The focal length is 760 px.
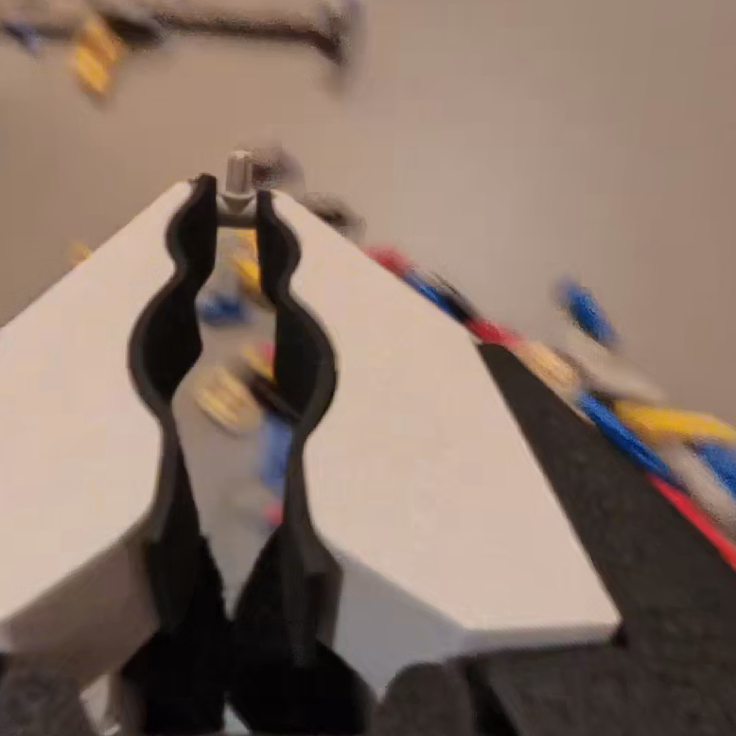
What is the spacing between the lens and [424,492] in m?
0.08

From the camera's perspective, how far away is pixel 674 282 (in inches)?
8.22

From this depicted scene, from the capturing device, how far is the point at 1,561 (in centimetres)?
6.7

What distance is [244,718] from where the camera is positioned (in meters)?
0.17

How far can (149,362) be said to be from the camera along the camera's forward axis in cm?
9.1

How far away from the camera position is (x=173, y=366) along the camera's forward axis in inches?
3.99

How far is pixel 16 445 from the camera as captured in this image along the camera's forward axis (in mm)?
78

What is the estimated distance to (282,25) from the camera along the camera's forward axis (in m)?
0.24

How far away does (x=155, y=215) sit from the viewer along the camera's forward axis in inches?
4.55
